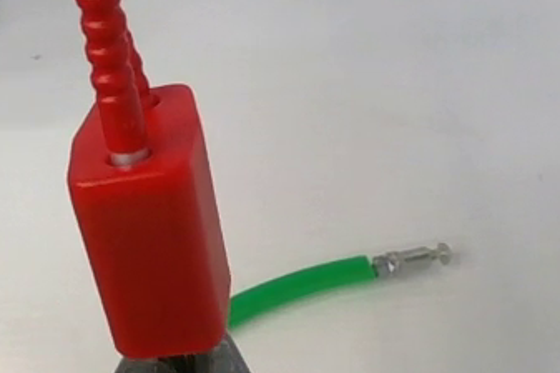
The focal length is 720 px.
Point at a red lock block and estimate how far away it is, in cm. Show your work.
Position in the image: (143, 205)
Edge pixels: (84, 238), (216, 213)
Span in pixels = sqrt((216 - 84)^2 + (238 - 213)^2) = 134 px
Actual span: about 1.8 cm
Distance = focal length * actual span / span in pixels = 720 * 1.8 / 134 = 9.7 cm
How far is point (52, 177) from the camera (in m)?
0.354
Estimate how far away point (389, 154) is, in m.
0.344
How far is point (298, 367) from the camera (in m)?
0.295
